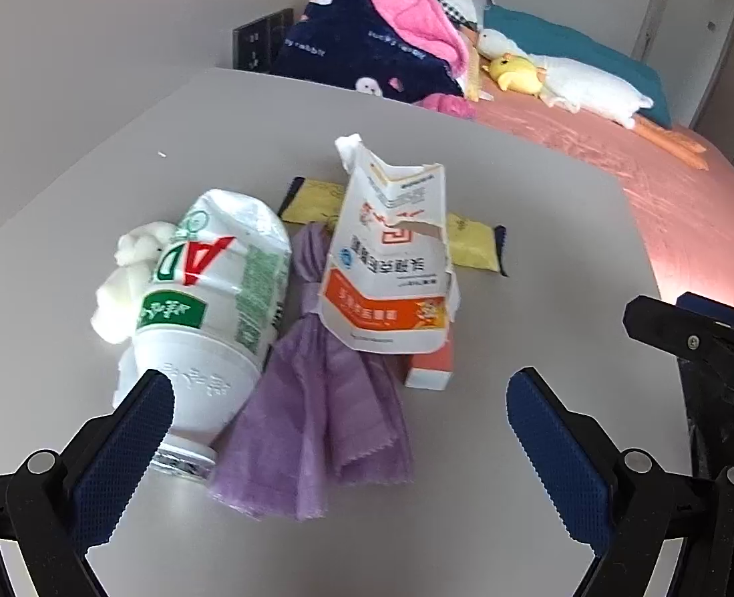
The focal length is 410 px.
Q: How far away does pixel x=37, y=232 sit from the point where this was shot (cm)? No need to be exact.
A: It's 22cm away.
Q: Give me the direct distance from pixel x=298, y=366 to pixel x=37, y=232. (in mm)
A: Around 215mm.
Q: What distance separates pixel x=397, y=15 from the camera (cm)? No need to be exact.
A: It's roughly 49cm from the lens.
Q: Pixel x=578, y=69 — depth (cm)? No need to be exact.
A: Its depth is about 127cm.
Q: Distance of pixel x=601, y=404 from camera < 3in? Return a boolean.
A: false
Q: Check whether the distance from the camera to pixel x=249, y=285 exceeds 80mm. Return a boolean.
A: true
